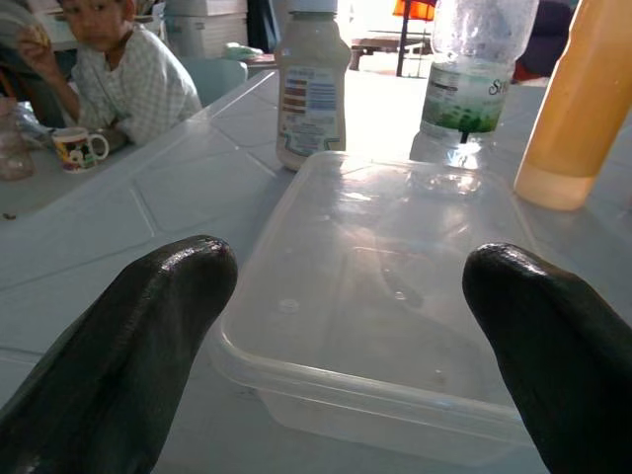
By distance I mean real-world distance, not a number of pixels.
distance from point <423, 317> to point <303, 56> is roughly 21 cm
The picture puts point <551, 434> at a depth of 7 cm.
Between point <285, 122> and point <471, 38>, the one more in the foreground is point <471, 38>.
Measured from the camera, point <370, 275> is 22 cm away.
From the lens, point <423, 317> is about 20 cm away.
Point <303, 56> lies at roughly 30 cm from the camera.
